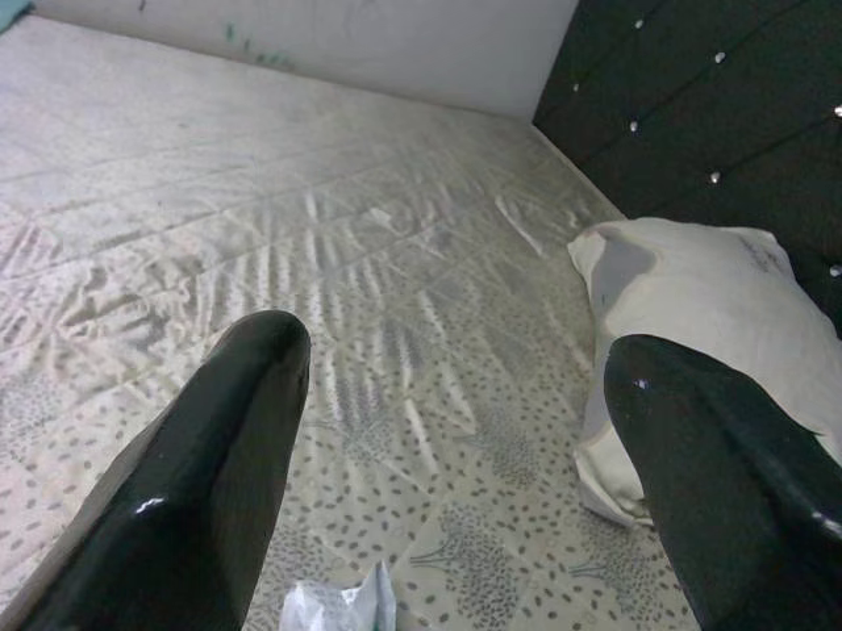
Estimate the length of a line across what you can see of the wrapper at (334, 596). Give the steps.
Actual size ≈ 7.6 cm
Opposite edges: (284, 596), (394, 596)
Size in pixels = 394 - 284 = 110 px
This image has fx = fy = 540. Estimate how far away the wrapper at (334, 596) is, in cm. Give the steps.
Depth = focal length × actual size / size in pixels = 540 × 7.6 / 110 = 37.3 cm
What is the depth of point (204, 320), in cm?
57.5
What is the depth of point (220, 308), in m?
0.596
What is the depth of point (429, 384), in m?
0.596
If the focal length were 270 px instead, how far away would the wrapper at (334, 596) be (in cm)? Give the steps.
Depth = focal length × actual size / size in pixels = 270 × 7.6 / 110 = 18.7 cm
